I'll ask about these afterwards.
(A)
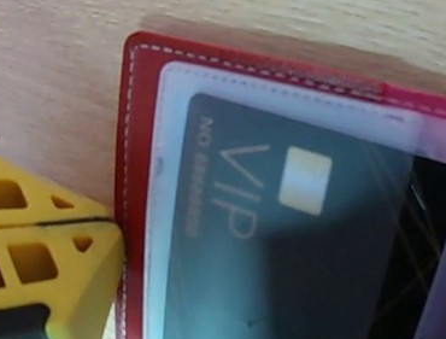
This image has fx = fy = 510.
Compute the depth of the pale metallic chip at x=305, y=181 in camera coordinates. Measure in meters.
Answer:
0.093
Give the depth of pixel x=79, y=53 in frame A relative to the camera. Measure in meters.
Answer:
0.124
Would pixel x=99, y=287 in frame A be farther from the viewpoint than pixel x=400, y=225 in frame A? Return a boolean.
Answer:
true
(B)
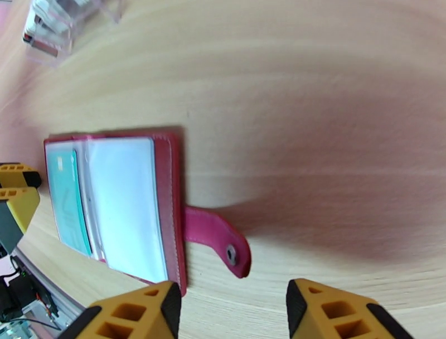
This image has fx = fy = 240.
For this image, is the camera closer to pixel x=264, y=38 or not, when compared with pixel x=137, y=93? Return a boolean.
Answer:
true
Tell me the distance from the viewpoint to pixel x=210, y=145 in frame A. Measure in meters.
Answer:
0.102
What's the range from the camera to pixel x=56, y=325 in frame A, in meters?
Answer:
0.087
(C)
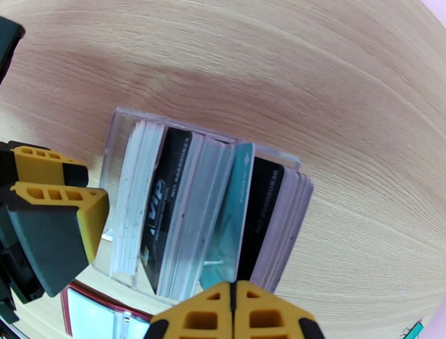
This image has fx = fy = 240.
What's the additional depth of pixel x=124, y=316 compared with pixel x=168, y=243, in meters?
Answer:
0.071
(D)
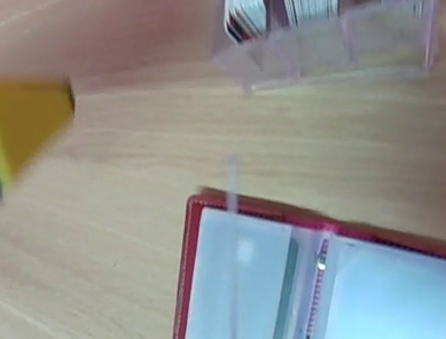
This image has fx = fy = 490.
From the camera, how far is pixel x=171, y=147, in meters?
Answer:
0.268
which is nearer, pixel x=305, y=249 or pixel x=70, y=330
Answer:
pixel x=305, y=249
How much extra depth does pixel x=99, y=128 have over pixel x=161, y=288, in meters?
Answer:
0.051
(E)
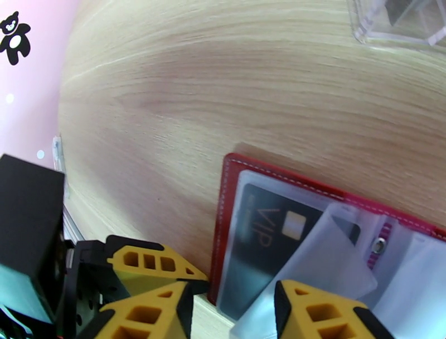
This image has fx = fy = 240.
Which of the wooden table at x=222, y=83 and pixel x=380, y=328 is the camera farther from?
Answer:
wooden table at x=222, y=83
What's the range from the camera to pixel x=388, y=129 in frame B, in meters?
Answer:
0.089
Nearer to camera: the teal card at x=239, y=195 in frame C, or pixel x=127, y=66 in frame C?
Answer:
teal card at x=239, y=195 in frame C
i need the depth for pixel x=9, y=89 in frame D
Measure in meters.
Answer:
0.143
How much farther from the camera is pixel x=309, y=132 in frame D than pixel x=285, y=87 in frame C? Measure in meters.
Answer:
0.050
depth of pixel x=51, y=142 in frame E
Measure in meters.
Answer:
0.428
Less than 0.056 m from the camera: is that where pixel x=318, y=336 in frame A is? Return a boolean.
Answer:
false
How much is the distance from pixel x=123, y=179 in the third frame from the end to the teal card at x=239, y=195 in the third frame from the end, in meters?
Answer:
0.059
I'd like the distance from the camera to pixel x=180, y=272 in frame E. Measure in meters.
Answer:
0.133
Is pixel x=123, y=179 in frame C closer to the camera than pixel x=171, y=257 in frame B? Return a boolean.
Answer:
true
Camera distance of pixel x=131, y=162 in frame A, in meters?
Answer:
0.116
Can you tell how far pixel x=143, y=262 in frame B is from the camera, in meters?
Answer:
0.141
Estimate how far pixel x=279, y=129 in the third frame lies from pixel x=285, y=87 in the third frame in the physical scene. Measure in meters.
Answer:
0.032
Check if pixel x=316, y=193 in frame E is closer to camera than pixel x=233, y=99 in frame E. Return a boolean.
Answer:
true
